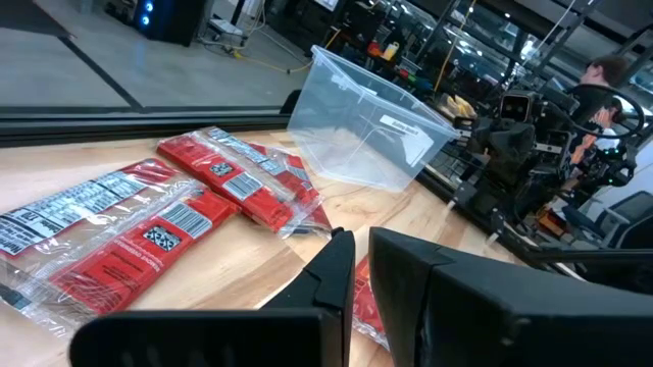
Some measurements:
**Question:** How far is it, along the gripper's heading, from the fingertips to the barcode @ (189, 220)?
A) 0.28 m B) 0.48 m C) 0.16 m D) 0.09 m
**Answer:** C) 0.16 m

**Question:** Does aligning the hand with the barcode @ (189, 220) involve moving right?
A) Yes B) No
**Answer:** B) No

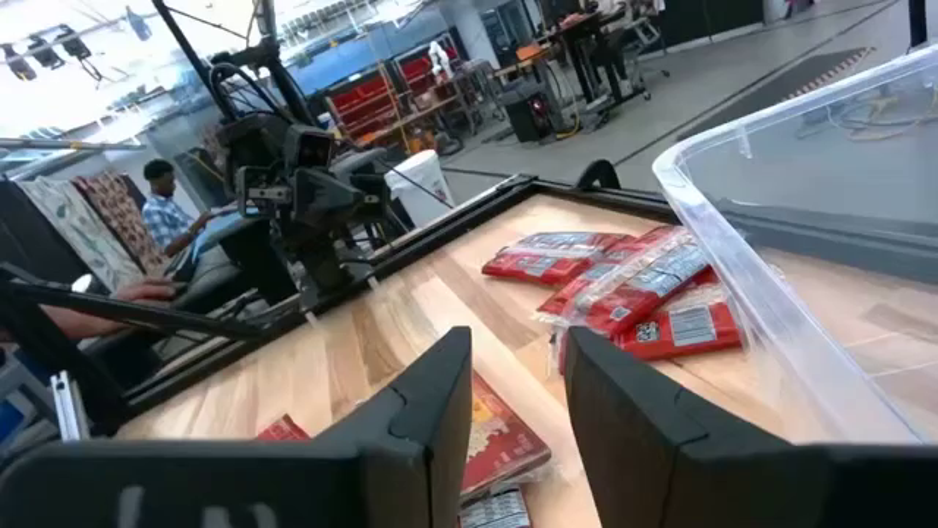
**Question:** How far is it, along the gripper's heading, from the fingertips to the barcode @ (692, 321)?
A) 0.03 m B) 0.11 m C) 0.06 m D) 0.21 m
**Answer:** D) 0.21 m

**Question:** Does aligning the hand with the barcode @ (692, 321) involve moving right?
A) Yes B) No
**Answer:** A) Yes

